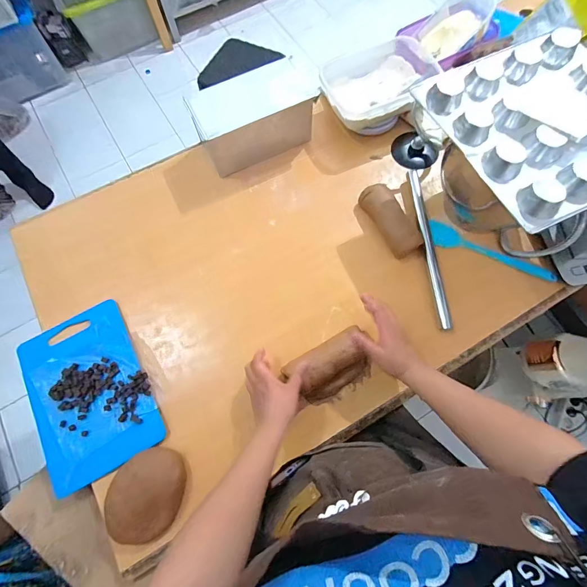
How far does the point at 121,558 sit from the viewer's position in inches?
20.12

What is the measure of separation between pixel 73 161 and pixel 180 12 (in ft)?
3.185

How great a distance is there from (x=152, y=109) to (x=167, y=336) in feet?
5.345

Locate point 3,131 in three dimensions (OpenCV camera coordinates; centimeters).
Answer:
(-142.4, -79.7, 161.3)

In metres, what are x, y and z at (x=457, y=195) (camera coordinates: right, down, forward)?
(0.301, -0.178, 0.601)

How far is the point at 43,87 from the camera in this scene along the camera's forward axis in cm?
170.4

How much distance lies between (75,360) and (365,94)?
817mm

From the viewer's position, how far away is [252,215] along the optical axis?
71.9cm

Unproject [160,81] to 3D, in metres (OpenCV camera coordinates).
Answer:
(-0.729, -1.163, 1.799)

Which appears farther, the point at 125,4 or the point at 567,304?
the point at 125,4

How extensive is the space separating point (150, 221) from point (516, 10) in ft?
3.688

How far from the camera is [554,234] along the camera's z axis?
25.50 inches

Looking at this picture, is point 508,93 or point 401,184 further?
point 401,184

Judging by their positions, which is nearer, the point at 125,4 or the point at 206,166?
the point at 206,166

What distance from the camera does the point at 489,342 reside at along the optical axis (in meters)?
0.605

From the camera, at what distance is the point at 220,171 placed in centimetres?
73.5

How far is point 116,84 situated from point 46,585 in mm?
2117

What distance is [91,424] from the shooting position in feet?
1.878

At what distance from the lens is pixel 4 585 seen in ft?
1.993

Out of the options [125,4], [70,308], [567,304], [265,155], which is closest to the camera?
[70,308]

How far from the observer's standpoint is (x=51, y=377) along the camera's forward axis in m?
0.593

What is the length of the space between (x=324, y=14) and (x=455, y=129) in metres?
2.132

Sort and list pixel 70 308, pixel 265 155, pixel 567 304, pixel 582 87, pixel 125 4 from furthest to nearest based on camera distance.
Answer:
pixel 125 4 > pixel 567 304 > pixel 265 155 > pixel 70 308 > pixel 582 87
